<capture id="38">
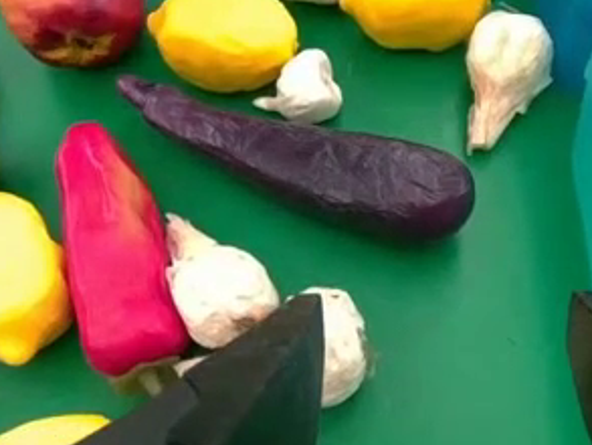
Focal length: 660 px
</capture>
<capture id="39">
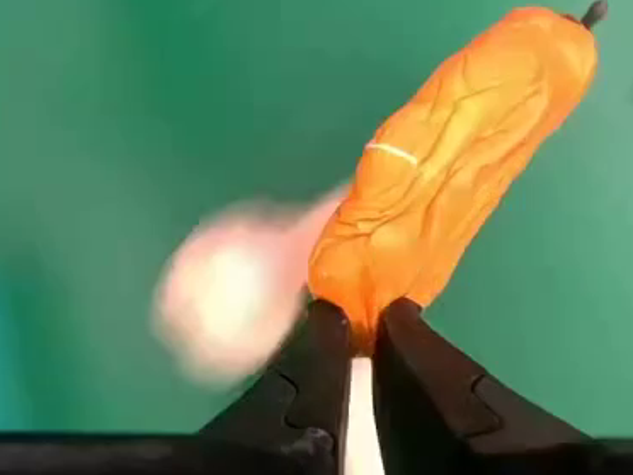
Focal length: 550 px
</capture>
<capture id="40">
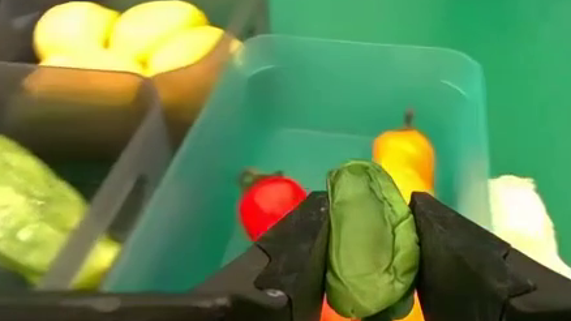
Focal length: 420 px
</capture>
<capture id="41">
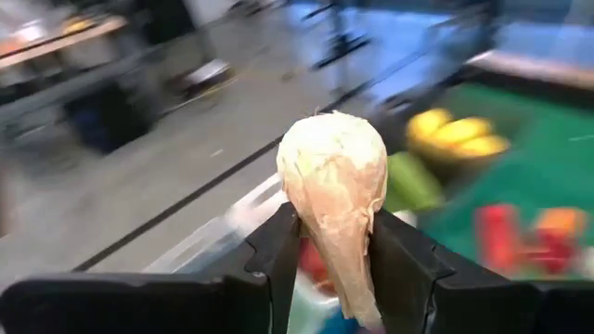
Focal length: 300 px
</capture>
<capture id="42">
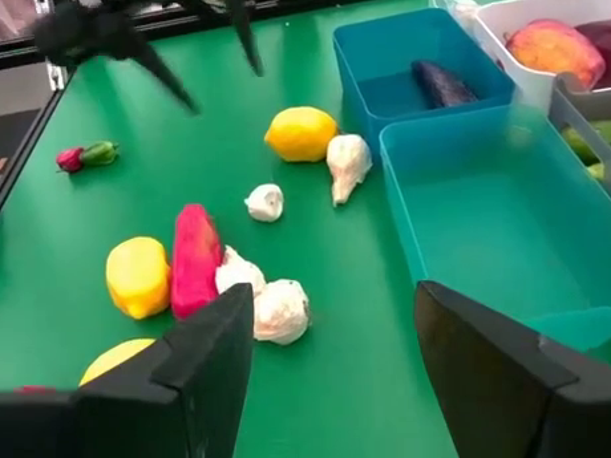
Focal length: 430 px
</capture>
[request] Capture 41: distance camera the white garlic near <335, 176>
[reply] about 4 inches
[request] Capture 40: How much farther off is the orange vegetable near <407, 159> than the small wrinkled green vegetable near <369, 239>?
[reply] about 4 inches
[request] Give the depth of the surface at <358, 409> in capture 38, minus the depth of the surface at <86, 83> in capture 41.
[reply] -78 inches
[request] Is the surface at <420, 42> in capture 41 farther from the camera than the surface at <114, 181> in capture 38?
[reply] yes
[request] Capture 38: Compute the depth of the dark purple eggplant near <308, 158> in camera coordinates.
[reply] about 11 inches
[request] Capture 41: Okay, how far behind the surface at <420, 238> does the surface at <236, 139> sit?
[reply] about 85 inches
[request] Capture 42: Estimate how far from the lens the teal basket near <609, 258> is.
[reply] about 11 inches
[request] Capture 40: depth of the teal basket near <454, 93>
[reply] about 9 inches
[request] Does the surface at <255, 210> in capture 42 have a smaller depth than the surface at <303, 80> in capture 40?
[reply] no
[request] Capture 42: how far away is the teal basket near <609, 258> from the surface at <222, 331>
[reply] about 12 inches
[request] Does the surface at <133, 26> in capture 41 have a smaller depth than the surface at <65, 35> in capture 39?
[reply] no
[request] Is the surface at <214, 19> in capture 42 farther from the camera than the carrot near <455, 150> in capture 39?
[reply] yes
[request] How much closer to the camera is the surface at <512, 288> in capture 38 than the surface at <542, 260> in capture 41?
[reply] 2 inches
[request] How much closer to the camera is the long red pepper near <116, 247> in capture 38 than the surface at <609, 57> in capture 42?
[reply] 6 inches
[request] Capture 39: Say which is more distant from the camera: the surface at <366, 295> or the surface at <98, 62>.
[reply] the surface at <98, 62>
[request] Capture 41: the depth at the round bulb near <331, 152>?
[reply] about 4 inches
